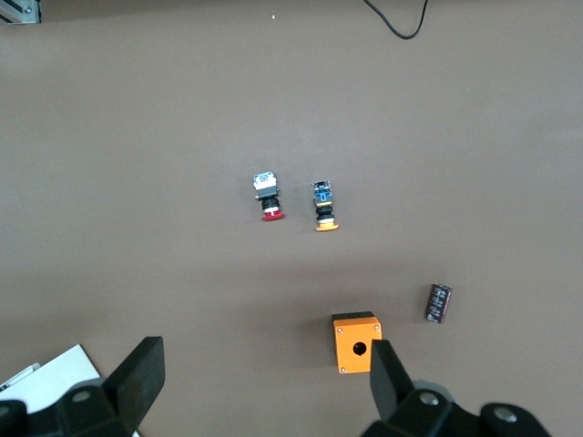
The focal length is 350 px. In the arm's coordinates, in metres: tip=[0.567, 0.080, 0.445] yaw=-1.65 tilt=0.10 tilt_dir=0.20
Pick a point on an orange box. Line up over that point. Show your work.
Orange box: pixel (355, 341)
Spot straight below the gripper: (292, 248)
Gap right in the image ≈ 0.100 m
Gap up in the image ≈ -0.145 m
Image right, in the arm's axes = (cos(yaw), sin(yaw)) = (cos(-1.65), sin(-1.65)) = (-0.079, -0.997)
Image up, in the arm's axes = (-sin(yaw), cos(yaw)) = (0.997, -0.079)
Move = gap right × image right + gap up × image up = 0.100 × (-0.079, -0.997) + (-0.145) × (0.997, -0.079) = (-0.152, -0.088) m
New position = tip + move = (0.567, 0.080) + (-0.152, -0.088) = (0.415, -0.008) m
Distance to move = √((-0.152)² + (-0.088)²) = 0.176 m
Lined up to begin with (within 0.02 m)? 0.176 ≥ 0.02, so no
